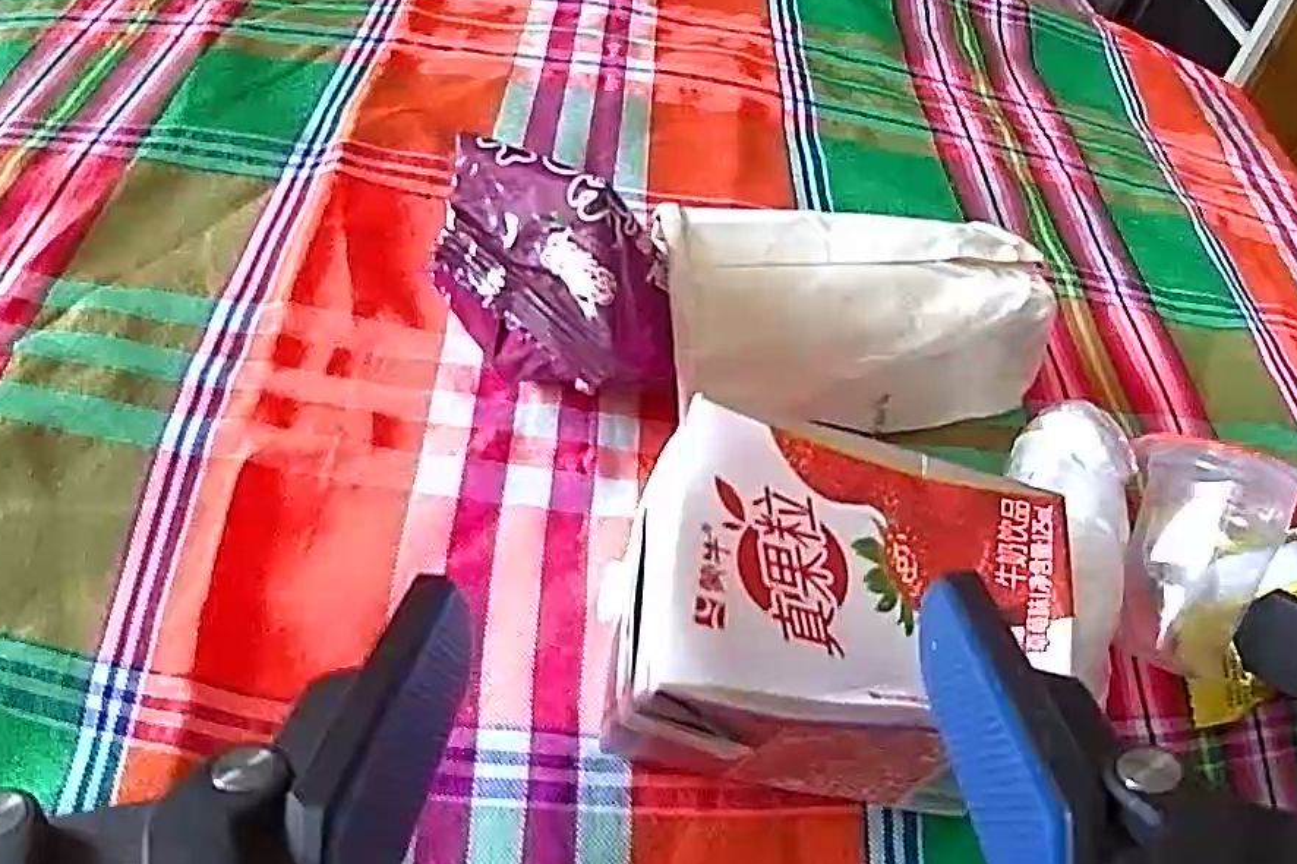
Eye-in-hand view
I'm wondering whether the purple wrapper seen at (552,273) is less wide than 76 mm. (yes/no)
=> Yes
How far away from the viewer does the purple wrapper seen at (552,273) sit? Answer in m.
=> About 0.149 m
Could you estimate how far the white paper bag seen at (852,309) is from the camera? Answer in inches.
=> About 6.8 in
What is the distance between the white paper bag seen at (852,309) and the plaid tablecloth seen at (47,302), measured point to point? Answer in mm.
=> About 173 mm
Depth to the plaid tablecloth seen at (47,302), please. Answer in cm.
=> About 16.1 cm
